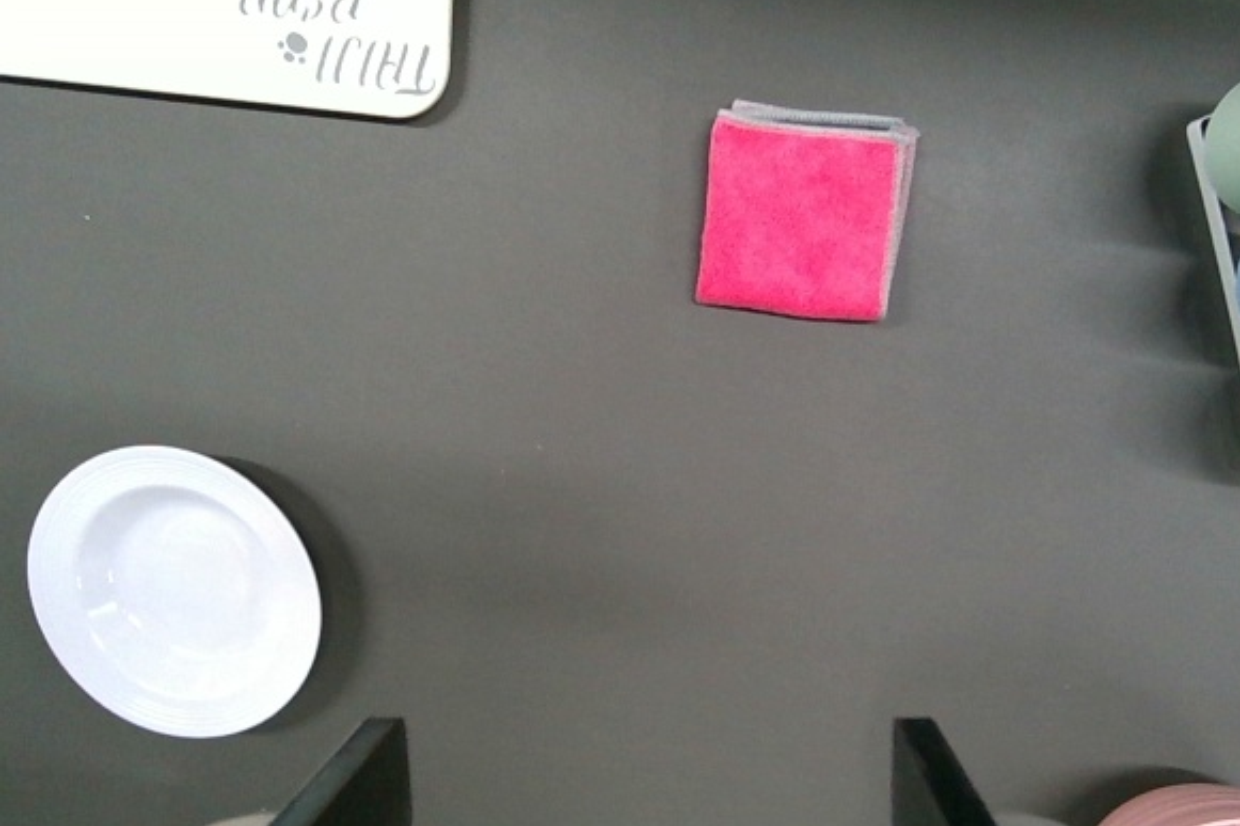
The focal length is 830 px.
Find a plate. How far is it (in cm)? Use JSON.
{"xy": [173, 581], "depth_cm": 60.9}
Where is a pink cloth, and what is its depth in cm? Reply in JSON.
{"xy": [807, 186], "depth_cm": 50.5}
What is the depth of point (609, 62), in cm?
51.5
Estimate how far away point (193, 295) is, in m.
0.575
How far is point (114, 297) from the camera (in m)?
0.581
